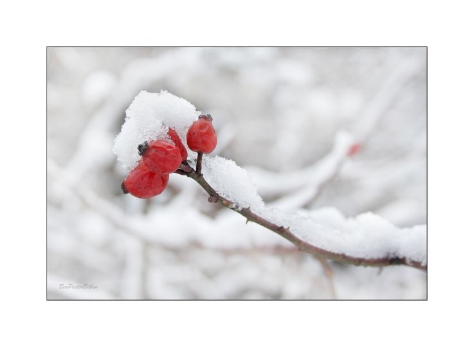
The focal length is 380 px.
**Tell me how far into the scene the brown branch at x=291, y=236 sits, measured from the camera. (Unit: centimetres) Number only.**
16.3

**How do pixel x=237, y=179 and the cluster of red berries compare, which is closer to the camera?**
cluster of red berries

**how far away is the snow cap on berry from the camera in this shot
(Unit: centimetres) Number only.**
14.8

**Identify whichever of pixel x=405, y=243 and pixel x=145, y=178 lies farther from the camera.**
pixel x=405, y=243

**Please report the distance between the lens and pixel x=155, y=160. (Unit: centimetres) Number only.**
13.2

